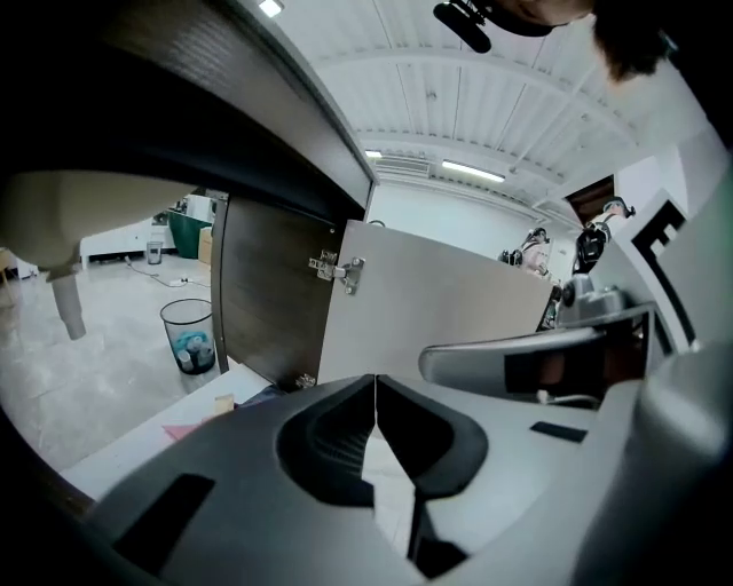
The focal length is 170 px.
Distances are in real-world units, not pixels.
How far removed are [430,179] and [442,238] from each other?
4.958 feet

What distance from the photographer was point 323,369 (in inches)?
12.80

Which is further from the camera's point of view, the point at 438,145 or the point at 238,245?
the point at 438,145

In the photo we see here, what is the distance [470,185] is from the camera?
3499mm

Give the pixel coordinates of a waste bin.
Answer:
(189,335)

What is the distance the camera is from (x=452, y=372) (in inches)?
3.70

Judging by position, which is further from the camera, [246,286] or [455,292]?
[246,286]

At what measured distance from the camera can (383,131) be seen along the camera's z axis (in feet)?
8.573

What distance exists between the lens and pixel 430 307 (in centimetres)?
25.9

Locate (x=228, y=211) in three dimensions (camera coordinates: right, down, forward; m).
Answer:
(-0.381, -0.220, 0.369)

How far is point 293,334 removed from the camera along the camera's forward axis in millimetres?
363

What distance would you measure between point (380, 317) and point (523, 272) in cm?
24.5

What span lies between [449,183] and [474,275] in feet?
14.784

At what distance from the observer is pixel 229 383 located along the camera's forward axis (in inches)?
14.46

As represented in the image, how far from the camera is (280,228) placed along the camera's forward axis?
0.327 m

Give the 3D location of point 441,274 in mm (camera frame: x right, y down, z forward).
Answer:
(108, -27, 246)

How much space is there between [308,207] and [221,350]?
0.625m

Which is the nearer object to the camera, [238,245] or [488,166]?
[238,245]
